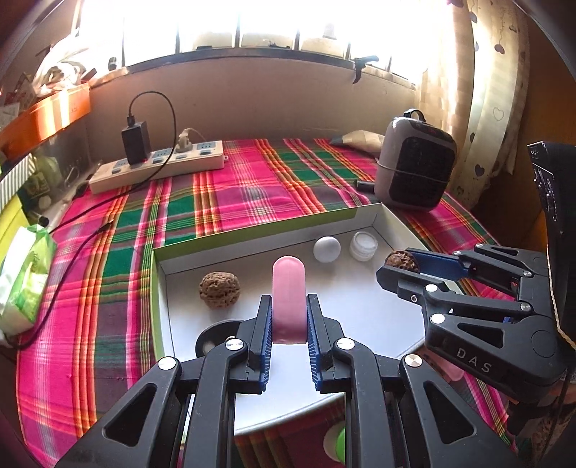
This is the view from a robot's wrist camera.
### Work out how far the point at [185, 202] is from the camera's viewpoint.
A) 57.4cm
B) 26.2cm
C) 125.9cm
B

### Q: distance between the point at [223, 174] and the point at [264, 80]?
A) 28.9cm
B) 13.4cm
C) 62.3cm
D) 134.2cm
A

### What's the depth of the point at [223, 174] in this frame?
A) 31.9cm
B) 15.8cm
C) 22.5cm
A

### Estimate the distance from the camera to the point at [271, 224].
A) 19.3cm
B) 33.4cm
A

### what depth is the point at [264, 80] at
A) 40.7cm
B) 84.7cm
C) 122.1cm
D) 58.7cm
A

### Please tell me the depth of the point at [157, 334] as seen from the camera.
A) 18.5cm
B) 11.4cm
B

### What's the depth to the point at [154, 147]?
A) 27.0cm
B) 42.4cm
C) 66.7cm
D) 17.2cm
B

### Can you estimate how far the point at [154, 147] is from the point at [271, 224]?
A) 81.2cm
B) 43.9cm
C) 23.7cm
B

